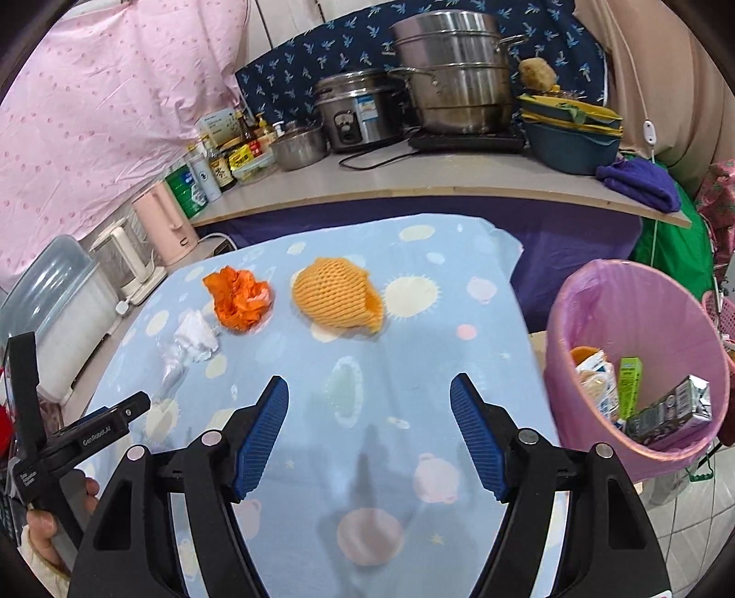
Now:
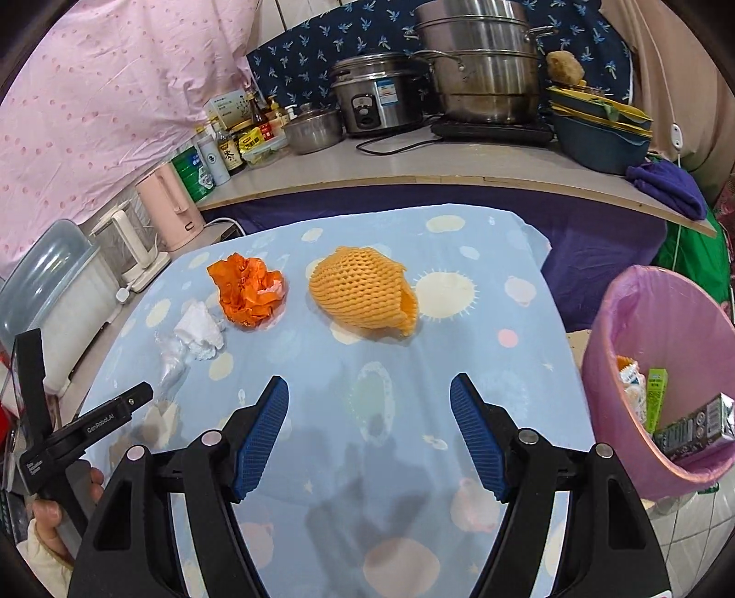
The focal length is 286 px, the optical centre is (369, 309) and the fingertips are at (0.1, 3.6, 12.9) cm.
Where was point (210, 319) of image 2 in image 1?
[205, 325]
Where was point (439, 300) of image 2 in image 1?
[405, 301]
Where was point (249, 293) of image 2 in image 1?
[240, 301]
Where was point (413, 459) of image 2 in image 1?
[379, 439]
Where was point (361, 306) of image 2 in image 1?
[333, 308]
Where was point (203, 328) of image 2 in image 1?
[199, 333]
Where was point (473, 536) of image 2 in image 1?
[433, 505]
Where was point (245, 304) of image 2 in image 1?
[237, 310]
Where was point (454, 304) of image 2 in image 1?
[418, 304]
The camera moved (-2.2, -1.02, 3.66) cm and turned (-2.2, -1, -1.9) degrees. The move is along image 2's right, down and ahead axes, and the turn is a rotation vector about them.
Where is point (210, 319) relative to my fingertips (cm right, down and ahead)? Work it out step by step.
In image 1: (205, 325)
Lens distortion: significant, but it mostly cancels in the depth
With the camera's turn undone = (205, 325) rotated by (2.2, 1, 1.9) degrees = (211, 309)
Parallax in y = 309 - 319 = -10 px
Pixels from centre = 309 - 309 = 0 px
Depth = (focal length * move down - pixels from centre * move ahead) / parallax = (286 * (-1.02) - 0 * 3.66) / (-10) = (-291.72 - 0) / (-10) = -291.72 / (-10) = 29.2 cm
Right of the camera ~ -18.4 cm
Down from the camera ~ 1.2 cm
From the fingertips = (right, down, depth) - fingertips = (-18.4, 1.2, 29.2) - (0.1, 3.6, 12.9) = (-18.5, -2.4, 16.3) cm
If I closed now, would that point be between the fingertips? no
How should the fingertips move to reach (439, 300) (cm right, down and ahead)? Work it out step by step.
In image 1: (405, 301)
Lens distortion: small
With the camera's turn undone = (405, 301) rotated by (2.2, 1, 1.9) degrees = (411, 291)
Parallax in x = 411 - 439 = -28 px
Pixels from centre = 411 - 369 = 42 px
Depth = (focal length * move right - pixels from centre * move ahead) / parallax = (286 * (-2.2) - 42 * 3.66) / (-28) = (-629.2 - 153.72) / (-28) = -782.92 / (-28) = 28.0 cm
Right of the camera ~ 7.0 cm
Down from the camera ~ -0.8 cm
From the fingertips = (right, down, depth) - fingertips = (7.0, -0.8, 28.0) - (0.1, 3.6, 12.9) = (6.9, -4.4, 15.1) cm
If I closed now, would that point be between the fingertips? no
